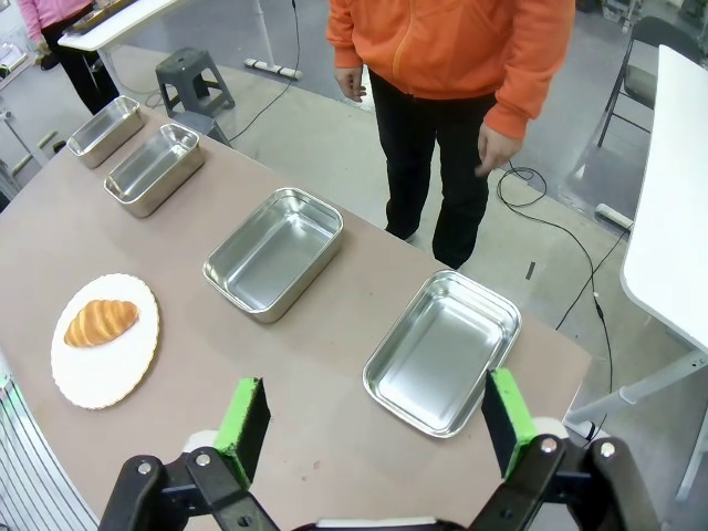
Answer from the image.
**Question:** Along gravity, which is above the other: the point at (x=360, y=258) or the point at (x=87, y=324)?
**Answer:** The point at (x=87, y=324).

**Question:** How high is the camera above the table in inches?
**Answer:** Roughly 18.9 inches.

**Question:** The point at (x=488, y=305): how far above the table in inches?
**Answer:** Roughly 1.2 inches.

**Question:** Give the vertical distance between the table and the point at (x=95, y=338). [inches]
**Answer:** Roughly 1.2 inches.

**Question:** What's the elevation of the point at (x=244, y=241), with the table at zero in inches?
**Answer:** Roughly 1.0 inches.

